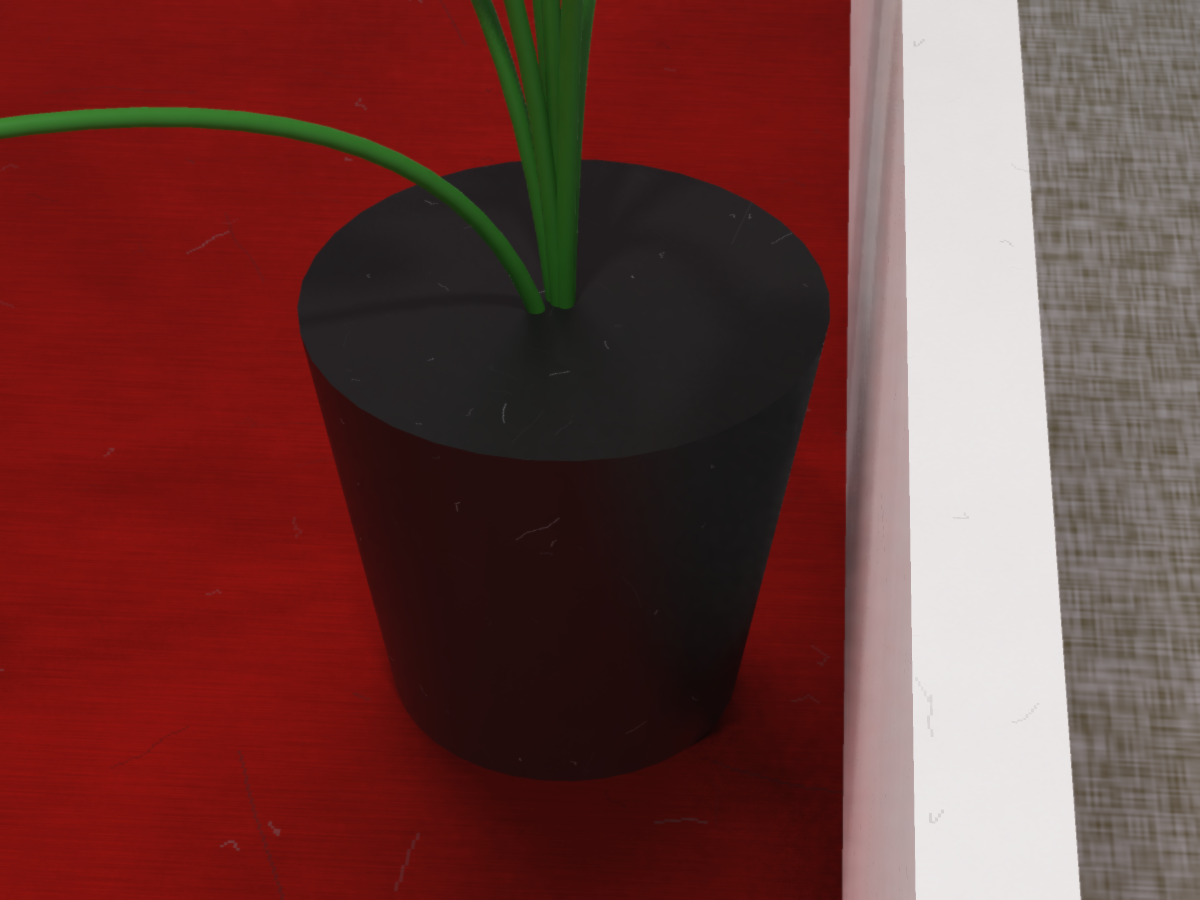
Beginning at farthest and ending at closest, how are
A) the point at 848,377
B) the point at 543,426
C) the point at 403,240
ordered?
the point at 848,377 > the point at 403,240 > the point at 543,426

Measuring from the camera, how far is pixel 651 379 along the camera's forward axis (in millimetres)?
706

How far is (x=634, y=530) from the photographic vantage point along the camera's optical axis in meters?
0.702

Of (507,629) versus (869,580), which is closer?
(869,580)

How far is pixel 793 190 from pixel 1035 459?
486mm

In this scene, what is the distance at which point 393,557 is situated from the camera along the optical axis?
72.8 cm

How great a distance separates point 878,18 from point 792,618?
0.156m

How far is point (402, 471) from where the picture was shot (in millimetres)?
701

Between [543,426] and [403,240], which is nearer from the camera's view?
[543,426]

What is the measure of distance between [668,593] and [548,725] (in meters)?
0.047

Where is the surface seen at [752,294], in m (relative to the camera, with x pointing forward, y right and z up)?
(0.731, 0.033, 0.034)

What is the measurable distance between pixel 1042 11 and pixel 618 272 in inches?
87.52

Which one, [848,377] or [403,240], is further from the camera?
[848,377]

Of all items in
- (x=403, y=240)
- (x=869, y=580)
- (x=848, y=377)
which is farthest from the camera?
(x=848, y=377)

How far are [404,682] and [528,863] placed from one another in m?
0.055

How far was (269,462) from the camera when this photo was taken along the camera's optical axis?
33.66 inches

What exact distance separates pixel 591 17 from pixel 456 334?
78 millimetres

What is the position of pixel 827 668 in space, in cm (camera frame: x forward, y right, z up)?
(79.1, 5.4, -5.2)

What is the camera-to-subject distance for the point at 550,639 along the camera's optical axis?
72.4cm

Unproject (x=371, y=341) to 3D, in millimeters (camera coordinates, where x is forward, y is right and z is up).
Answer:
(717, -49, 23)

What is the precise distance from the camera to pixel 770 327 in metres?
0.721

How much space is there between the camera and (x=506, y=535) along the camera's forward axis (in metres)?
0.702

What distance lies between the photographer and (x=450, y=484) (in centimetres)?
69.6
